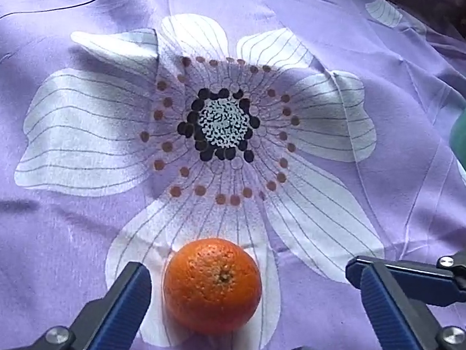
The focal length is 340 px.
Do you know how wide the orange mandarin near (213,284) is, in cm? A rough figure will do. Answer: About 4 cm
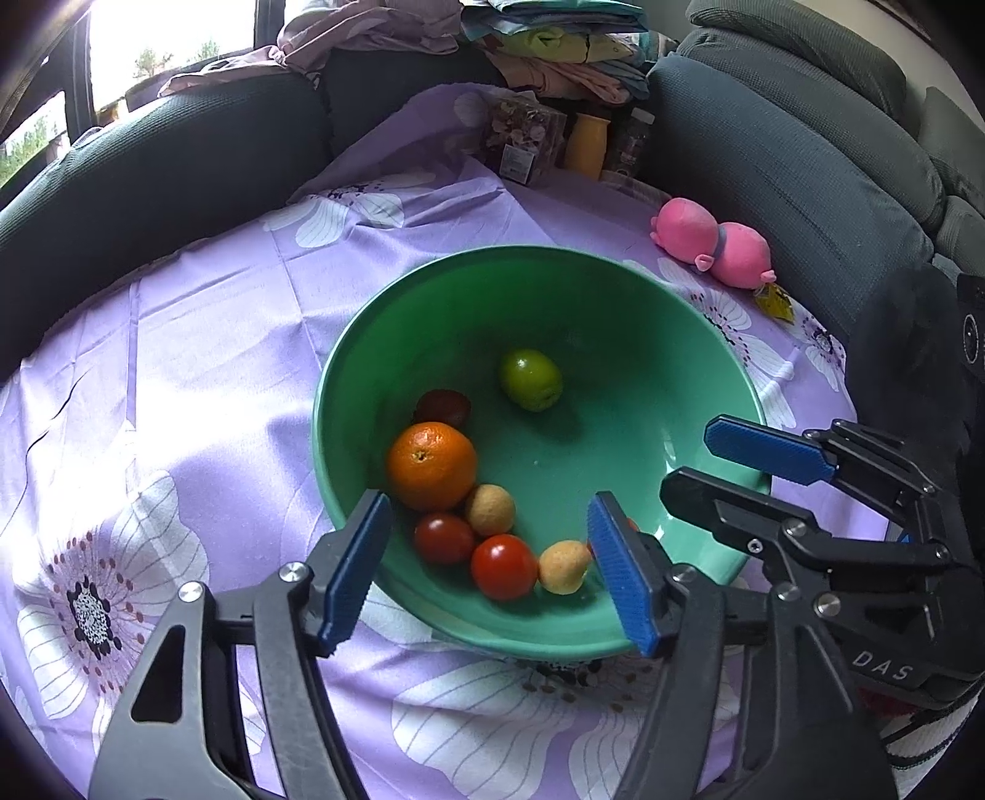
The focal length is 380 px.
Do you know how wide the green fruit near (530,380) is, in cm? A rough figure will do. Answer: About 4 cm
